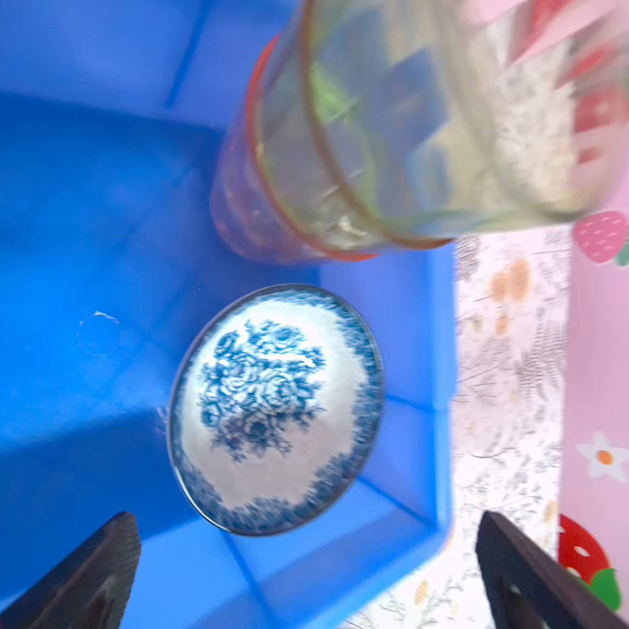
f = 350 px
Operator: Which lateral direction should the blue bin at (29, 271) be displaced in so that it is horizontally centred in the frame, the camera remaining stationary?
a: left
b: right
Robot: b
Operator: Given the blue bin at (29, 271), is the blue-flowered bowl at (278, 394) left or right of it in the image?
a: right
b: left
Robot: a
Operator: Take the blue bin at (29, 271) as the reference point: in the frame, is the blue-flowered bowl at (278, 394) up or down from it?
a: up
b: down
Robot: b
